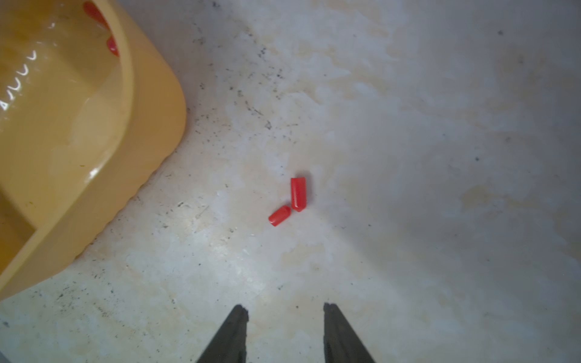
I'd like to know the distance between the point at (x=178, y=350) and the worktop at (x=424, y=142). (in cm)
26.9 cm
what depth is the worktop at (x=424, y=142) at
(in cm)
14.5 cm
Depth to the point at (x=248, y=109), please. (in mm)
158 mm
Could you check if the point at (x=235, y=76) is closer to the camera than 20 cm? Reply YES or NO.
YES
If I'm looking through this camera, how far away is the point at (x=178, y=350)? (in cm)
19.2 cm
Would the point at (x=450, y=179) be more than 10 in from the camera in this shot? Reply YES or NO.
NO
